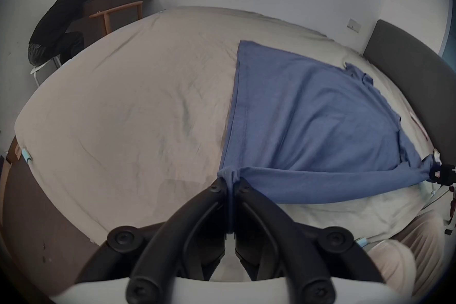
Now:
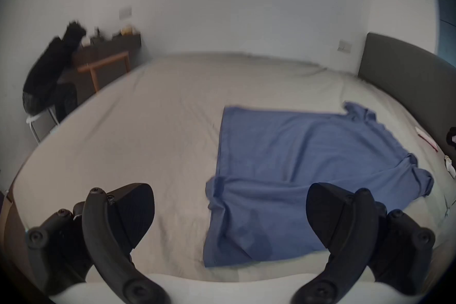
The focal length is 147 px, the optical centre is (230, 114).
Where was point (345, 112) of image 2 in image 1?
[345, 68]
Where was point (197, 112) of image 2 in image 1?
[216, 41]
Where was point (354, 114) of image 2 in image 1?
[353, 72]
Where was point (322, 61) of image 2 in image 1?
[330, 32]
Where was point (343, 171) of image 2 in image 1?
[340, 101]
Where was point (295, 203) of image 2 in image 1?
[303, 105]
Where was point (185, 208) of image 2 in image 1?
[208, 96]
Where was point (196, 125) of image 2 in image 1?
[216, 48]
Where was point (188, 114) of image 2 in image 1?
[208, 42]
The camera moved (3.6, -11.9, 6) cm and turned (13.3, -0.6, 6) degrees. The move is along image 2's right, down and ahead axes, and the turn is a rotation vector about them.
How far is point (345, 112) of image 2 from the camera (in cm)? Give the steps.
Match in image 1: (345, 68)
Lens distortion: too large to triangulate
Depth by eye ~ 47.4 cm
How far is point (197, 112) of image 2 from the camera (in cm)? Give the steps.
Match in image 1: (216, 41)
Lens distortion: too large to triangulate
Depth by eye ~ 42.6 cm
